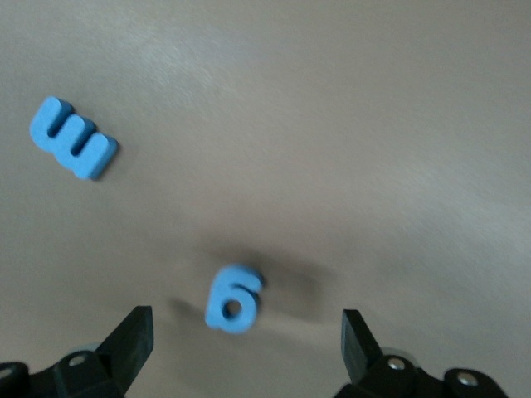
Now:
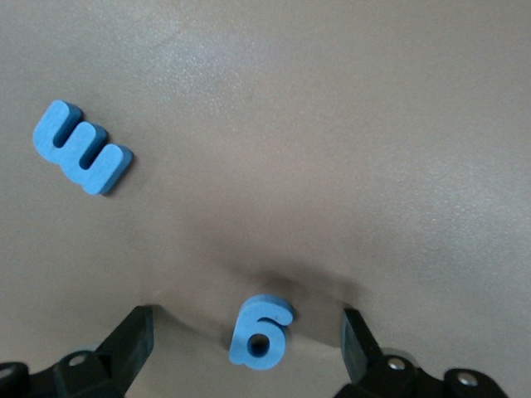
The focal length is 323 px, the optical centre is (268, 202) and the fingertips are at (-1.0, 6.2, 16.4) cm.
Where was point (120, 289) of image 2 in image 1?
[109, 264]
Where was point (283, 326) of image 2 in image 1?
[254, 293]
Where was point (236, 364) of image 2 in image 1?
[212, 328]
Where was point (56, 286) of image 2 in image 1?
[53, 263]
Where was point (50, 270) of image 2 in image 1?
[46, 249]
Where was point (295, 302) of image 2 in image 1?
[264, 271]
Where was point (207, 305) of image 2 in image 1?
[186, 277]
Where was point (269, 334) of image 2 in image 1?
[241, 299]
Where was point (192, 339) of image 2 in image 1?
[173, 307]
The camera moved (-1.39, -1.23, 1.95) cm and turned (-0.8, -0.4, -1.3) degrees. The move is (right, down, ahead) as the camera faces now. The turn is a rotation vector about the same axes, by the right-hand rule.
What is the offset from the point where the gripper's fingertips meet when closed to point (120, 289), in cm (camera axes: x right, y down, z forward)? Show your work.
Same point in image 1: (109, 264)
Lens distortion: small
Corrected for the turn = (109, 264) rotated by (0.8, 0.4, 1.3) degrees = (111, 256)
Shift in y = 256 − 289 = -33 px
Pixels from centre = 256 − 202 = 54 px
Depth = (focal length × move down − pixels from centre × move ahead) / shift = (323 × (-1.23) − 54 × 1.95) / (-33) = (-397.29 − 105.3) / (-33) = -502.59 / (-33) = 15.2 cm
Right of the camera = (x − centre x) × depth / focal length = (120 − 268) × 15.2 / 323 = -7.0 cm
Down from the camera = (y − centre y) × depth / focal length = (289 − 202) × 15.2 / 323 = 4.1 cm
Offset = (right, down, depth) − fingertips = (-7.0, 4.1, 15.2) − (-1.0, 6.2, 16.4) = (-6.0, -2.1, -1.2) cm
Would closing now pinch that exact spot? no
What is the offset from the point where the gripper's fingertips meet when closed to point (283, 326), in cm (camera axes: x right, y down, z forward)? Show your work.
Same point in image 1: (254, 293)
Lens distortion: small
Corrected for the turn = (254, 293) rotated by (0.8, 0.4, 1.3) degrees = (254, 288)
Shift in y = 288 − 326 = -38 px
Pixels from centre = 288 − 202 = 86 px
Depth = (focal length × move down − pixels from centre × move ahead) / shift = (323 × (-1.23) − 86 × 1.95) / (-38) = (-397.29 − 167.7) / (-38) = -564.99 / (-38) = 14.9 cm
Right of the camera = (x − centre x) × depth / focal length = (283 − 268) × 14.9 / 323 = 0.7 cm
Down from the camera = (y − centre y) × depth / focal length = (326 − 202) × 14.9 / 323 = 5.7 cm
Offset = (right, down, depth) − fingertips = (0.7, 5.7, 14.9) − (-1.0, 6.2, 16.4) = (1.7, -0.5, -1.5) cm
Would closing now pinch that exact spot? yes
